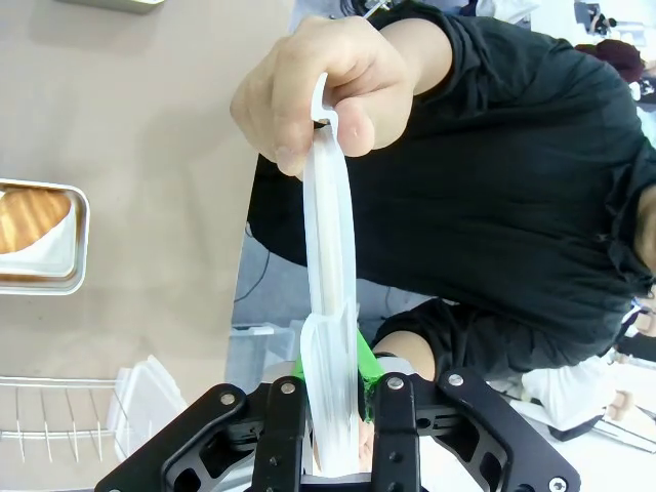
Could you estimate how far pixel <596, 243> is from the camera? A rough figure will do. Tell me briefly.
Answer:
Along the camera's viewing axis, pixel <596, 243> is 15 inches out.
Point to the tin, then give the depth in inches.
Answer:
<78, 241>, 16 inches
